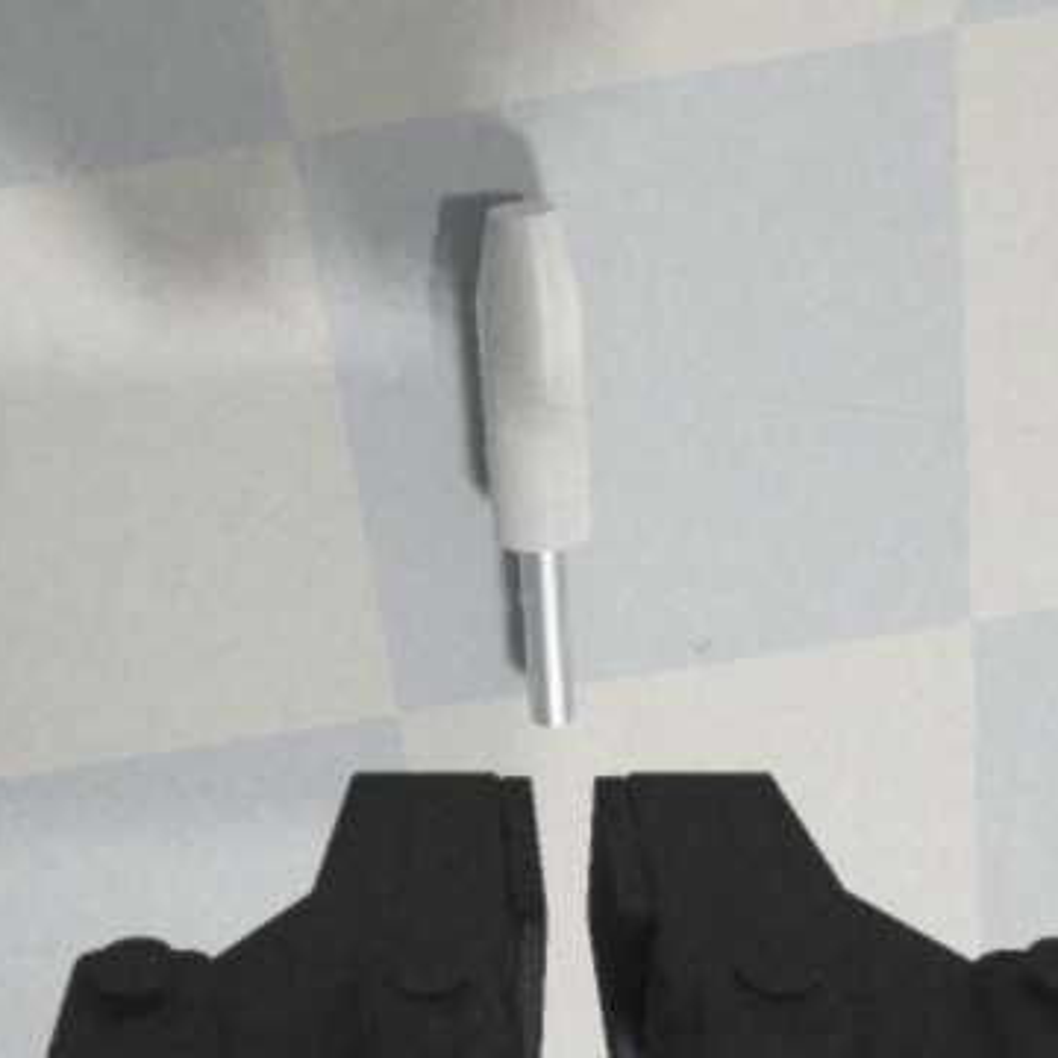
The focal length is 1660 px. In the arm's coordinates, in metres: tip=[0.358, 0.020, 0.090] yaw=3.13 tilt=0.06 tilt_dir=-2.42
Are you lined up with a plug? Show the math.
Plug: pixel (536, 433)
Where the gripper would land: (503, 597)
Offset right in the picture ≈ 0.002 m
Offset up in the picture ≈ 0.018 m
Picture right, in the arm's axes = (cos(yaw), sin(yaw)) = (cos(3.13), sin(3.13)) = (-1.000, 0.012)
Picture up, in the arm's axes = (-sin(yaw), cos(yaw)) = (-0.012, -1.000)
Move = offset right * picture right + offset up * picture up = 0.002 * (-1.000, 0.012) + 0.018 * (-0.012, -1.000) = (-0.002, -0.018) m
Target = tip + move = (0.358, 0.020) + (-0.002, -0.018) = (0.356, 0.002) m
Distance to move = sqrt((-0.002)^2 + (-0.018)^2) = 0.018 m
Lined up (within 0.02 m)? 0.018 < 0.02, so yes
